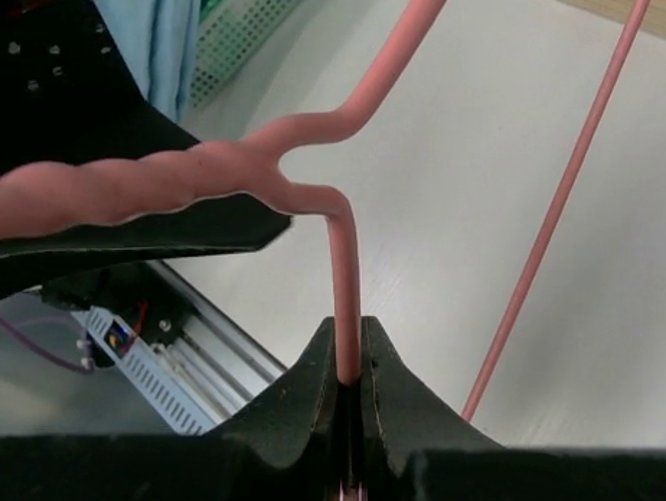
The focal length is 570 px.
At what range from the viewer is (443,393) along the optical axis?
0.489 meters

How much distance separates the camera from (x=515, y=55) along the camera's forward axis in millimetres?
543

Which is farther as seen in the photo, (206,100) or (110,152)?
(206,100)

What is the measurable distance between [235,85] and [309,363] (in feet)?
2.232

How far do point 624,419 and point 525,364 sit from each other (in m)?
0.084

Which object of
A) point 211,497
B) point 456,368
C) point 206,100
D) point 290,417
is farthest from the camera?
point 206,100

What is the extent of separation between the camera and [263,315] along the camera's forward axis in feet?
2.012

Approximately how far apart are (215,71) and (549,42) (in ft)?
1.303

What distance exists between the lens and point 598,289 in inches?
17.53

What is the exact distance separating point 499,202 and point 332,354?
1.399ft

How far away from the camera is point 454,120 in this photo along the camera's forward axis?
0.557 meters

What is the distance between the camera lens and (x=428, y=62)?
1.945ft

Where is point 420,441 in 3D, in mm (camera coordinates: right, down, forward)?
(12, 26, 75)

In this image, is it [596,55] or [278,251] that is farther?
[278,251]

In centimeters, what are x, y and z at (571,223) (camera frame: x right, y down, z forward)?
(20.4, -2.3, 47.1)

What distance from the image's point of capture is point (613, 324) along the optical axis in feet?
1.420

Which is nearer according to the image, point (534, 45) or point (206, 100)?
point (534, 45)

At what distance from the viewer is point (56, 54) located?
0.525 feet

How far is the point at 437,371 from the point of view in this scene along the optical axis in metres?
0.497

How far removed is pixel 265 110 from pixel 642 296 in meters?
0.470

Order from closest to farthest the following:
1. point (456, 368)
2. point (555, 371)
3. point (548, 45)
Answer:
point (555, 371) → point (456, 368) → point (548, 45)

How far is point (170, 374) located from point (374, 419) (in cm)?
60.8

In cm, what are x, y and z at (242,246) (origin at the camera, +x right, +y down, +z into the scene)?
(-2.2, -0.1, 13.9)
